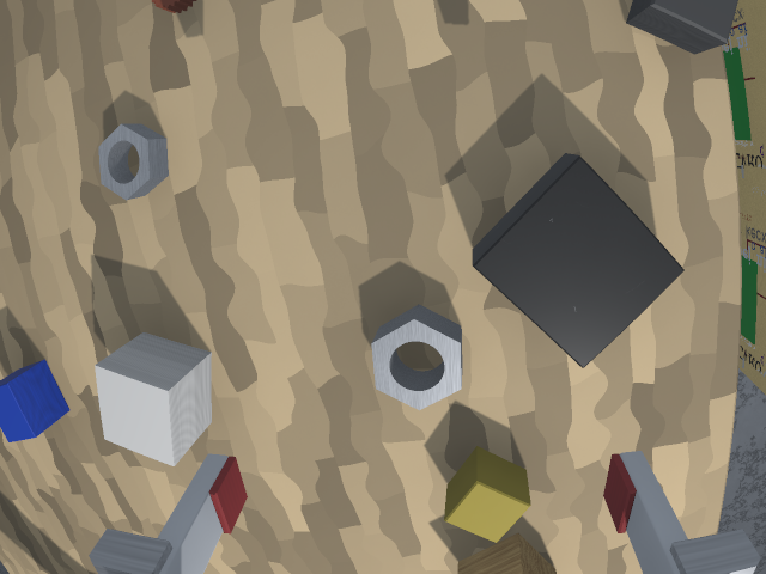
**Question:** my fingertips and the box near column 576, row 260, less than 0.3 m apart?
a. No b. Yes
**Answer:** b

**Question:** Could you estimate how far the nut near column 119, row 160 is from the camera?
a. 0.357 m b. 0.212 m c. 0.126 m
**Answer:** b

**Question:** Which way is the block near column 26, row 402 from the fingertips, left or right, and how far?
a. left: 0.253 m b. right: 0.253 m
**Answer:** a

